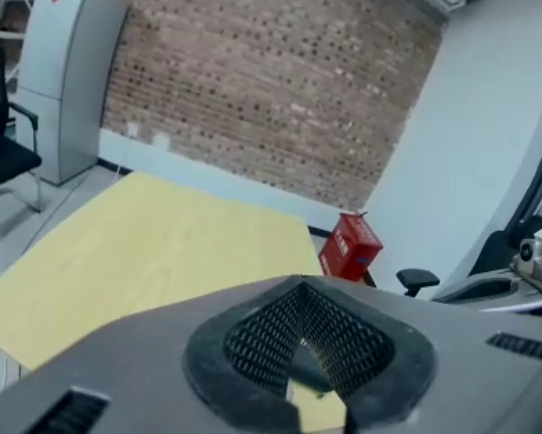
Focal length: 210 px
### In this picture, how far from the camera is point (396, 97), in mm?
It's roughly 1409 millimetres from the lens.

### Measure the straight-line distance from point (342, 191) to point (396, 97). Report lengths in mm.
Approximately 1009 millimetres.

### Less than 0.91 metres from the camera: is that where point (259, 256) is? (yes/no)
yes

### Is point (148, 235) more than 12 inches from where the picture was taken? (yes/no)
yes

